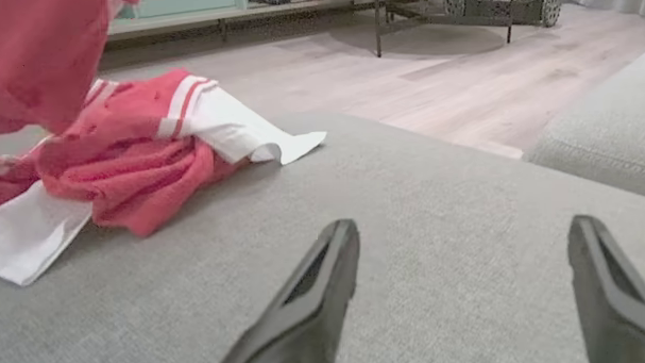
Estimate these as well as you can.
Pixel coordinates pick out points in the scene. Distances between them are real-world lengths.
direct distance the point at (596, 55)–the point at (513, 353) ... 2.41 m
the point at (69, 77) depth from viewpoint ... 0.33 m
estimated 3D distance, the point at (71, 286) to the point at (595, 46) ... 2.63 m
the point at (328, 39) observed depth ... 2.59 m
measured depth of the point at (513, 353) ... 0.22 m
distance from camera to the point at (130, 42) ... 2.51 m
